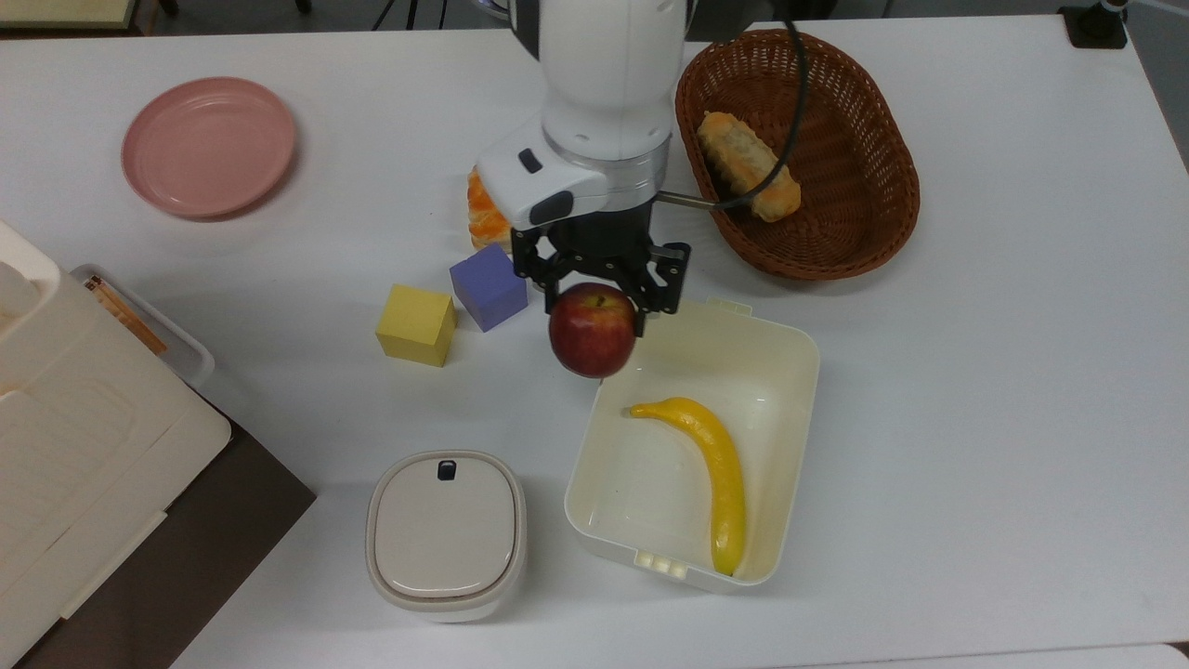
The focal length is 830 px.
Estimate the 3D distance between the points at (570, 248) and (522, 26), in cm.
16.0
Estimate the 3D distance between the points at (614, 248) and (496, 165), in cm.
10.8
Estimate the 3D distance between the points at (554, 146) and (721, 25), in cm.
14.2
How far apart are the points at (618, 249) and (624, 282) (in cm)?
5.5
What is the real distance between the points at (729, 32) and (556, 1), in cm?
16.2
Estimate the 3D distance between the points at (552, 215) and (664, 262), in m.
0.129
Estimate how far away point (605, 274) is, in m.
0.662
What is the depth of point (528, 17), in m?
0.516
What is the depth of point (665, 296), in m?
0.661
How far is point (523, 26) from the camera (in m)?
0.524
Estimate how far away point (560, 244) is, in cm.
64.8
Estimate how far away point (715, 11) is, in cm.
54.2
